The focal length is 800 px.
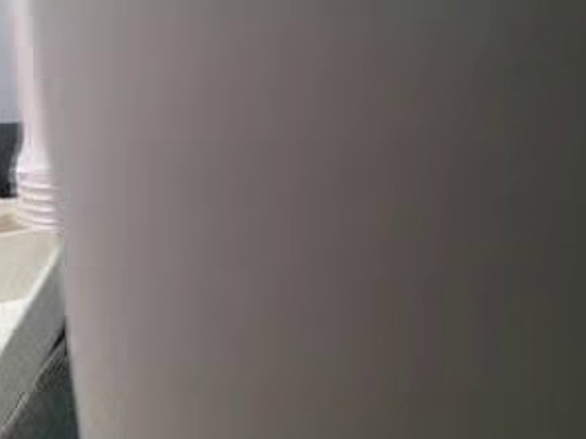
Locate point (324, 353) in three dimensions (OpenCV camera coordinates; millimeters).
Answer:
(2, 9, 55)

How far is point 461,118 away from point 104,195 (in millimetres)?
27

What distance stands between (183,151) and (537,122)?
23 millimetres

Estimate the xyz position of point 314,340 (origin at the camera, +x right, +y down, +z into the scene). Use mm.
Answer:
(1, 8, 55)

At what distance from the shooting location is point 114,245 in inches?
2.37

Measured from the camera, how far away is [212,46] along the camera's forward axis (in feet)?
0.163

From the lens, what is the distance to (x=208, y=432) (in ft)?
0.197

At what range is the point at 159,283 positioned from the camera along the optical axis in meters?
0.058

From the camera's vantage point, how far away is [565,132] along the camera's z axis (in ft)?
0.158

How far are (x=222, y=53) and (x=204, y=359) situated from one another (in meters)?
0.023

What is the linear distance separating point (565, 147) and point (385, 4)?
0.046 feet

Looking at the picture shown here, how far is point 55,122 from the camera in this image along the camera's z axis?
0.206 ft

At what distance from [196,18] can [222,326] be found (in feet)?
0.071

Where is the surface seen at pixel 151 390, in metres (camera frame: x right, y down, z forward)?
(-0.011, 0.013, 0.062)

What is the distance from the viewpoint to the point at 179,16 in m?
0.050

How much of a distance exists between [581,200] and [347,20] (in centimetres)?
1.8

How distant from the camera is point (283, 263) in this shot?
53mm

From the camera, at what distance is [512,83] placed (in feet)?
0.155
